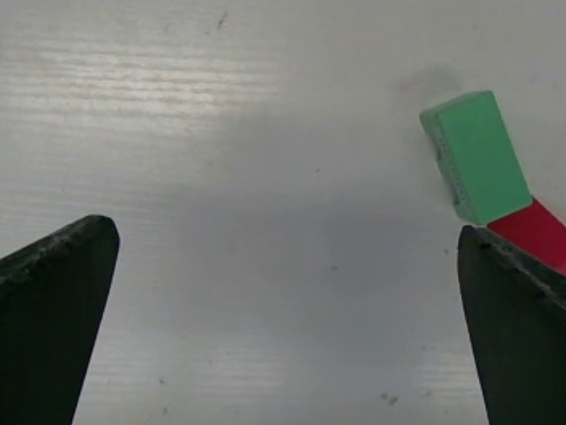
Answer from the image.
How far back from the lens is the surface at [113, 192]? The depth is 0.312 m.
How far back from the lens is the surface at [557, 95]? The depth is 0.320 m.
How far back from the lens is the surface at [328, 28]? The depth is 0.308 m.
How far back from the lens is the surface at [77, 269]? The depth is 0.131 m.
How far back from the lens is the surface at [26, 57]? The depth is 0.301 m.
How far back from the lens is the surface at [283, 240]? The depth is 0.321 m.
